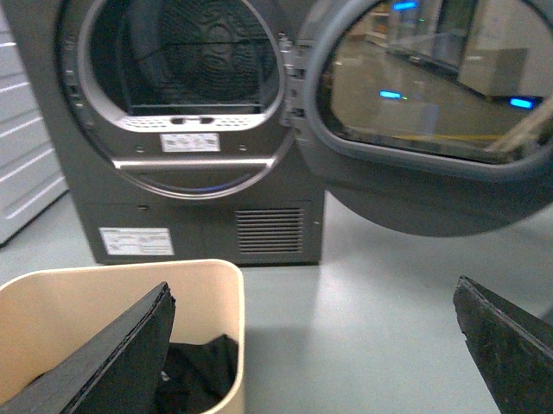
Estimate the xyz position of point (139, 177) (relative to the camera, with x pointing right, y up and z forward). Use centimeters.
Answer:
(-32.4, 8.1, 81.0)

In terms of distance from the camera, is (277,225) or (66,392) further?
(277,225)

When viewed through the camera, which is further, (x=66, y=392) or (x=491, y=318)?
(x=491, y=318)

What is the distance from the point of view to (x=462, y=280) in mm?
98

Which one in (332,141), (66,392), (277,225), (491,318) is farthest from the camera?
(277,225)

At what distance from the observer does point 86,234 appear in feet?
2.854

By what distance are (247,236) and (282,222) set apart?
9.9cm

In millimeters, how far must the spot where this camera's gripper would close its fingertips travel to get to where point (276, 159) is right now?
705

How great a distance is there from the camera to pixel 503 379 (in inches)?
3.13

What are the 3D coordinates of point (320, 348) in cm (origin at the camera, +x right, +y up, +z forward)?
(9.0, -27.8, 69.6)

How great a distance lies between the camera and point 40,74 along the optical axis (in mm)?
688

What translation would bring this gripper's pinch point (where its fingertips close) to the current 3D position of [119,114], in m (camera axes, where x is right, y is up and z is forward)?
(-0.375, 0.250, 0.699)

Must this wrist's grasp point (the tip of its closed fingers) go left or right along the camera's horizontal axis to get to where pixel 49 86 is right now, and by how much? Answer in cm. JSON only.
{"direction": "left", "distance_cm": 47.4}

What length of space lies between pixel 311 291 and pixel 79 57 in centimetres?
72.0

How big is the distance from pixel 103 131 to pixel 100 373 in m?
0.812

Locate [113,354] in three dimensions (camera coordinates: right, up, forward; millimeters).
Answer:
(-34, -30, 71)

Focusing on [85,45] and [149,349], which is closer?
[149,349]

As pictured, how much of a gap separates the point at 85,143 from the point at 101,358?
0.817 meters

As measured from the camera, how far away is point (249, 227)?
0.872 m

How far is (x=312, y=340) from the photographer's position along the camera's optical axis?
714mm

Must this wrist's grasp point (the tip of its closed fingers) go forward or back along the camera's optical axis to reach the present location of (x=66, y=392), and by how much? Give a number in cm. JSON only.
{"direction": "back", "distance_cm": 3.9}

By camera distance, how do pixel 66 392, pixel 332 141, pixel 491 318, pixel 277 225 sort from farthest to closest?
1. pixel 277 225
2. pixel 332 141
3. pixel 491 318
4. pixel 66 392

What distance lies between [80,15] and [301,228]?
647mm

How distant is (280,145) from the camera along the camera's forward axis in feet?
2.561

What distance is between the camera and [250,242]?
0.897 meters

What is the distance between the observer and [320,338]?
71.7cm

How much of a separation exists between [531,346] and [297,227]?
804 mm
